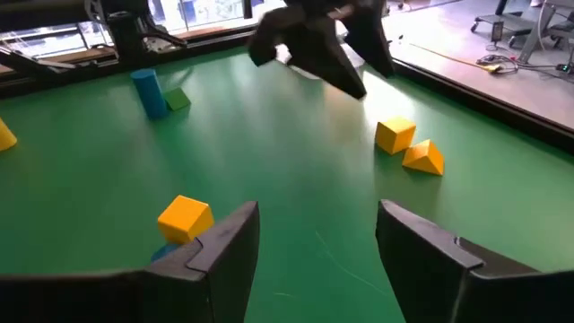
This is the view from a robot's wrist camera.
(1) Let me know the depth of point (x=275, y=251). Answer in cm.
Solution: Around 24.0 centimeters.
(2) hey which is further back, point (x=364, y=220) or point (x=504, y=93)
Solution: Point (x=504, y=93).
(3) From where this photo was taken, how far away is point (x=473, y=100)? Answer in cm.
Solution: Around 39.8 centimeters.
